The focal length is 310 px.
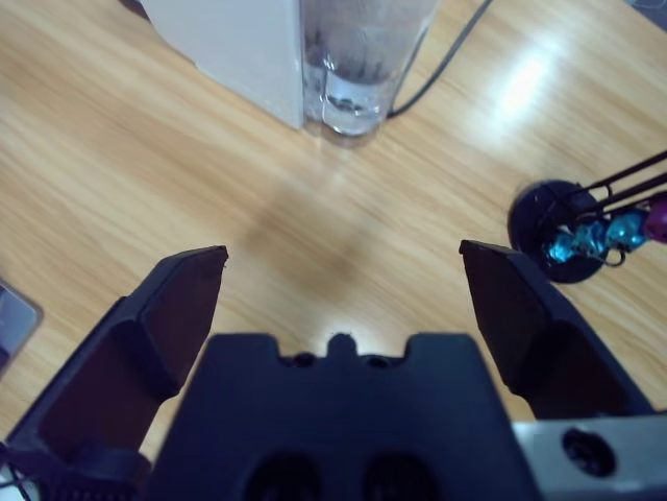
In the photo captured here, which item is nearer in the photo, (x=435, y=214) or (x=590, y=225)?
(x=590, y=225)

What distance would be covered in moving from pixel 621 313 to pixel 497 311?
13.00 inches

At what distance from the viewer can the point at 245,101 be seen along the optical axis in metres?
0.314

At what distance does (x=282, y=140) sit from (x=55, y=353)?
279 mm

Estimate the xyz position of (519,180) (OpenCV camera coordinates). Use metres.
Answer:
(0.190, -0.090, 0.330)

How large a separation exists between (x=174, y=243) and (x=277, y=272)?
9.8 cm

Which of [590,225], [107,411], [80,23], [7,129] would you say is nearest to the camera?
[107,411]

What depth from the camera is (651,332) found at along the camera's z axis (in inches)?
12.57

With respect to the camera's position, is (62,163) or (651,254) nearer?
(62,163)

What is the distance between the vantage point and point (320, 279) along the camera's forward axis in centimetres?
29.4

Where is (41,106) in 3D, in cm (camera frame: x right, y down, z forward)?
(-29.6, -15.5, 29.3)

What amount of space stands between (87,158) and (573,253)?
463mm

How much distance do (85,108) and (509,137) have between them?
17.15 inches

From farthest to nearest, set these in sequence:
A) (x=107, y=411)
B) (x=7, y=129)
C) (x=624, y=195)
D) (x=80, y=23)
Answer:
(x=80, y=23)
(x=7, y=129)
(x=624, y=195)
(x=107, y=411)

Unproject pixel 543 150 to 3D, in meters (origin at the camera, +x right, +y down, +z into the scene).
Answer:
(0.222, -0.125, 0.338)

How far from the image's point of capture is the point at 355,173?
1.029ft

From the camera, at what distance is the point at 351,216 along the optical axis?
0.306 meters

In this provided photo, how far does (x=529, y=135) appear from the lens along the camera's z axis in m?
0.340

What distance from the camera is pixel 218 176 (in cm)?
29.9

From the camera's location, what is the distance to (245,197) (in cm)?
29.9

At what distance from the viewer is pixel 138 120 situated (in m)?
0.300

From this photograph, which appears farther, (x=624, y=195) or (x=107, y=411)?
(x=624, y=195)

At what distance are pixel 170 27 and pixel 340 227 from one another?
24.1 centimetres
